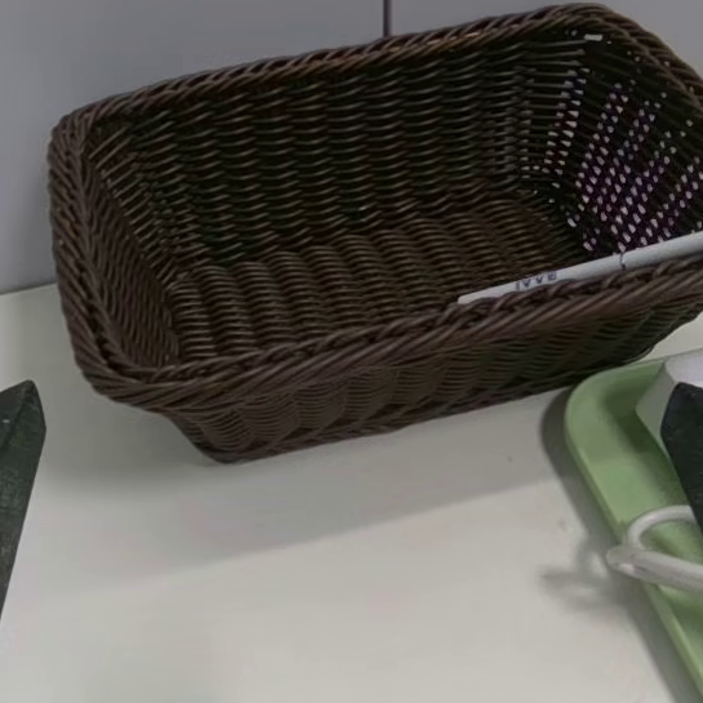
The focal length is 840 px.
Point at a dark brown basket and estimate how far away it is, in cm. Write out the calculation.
Pixel: (312, 192)
Edge pixels: (389, 38), (465, 409)
Apparent size = sqrt((465 - 389)**2 + (409 - 38)**2) = 379 px
Real size ~ 19.0 cm
Depth = focal length * real size / apparent size = 840 * 19.0 / 379 = 42.1 cm
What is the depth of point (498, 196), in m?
0.480
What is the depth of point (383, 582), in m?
0.353
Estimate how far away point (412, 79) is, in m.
0.424
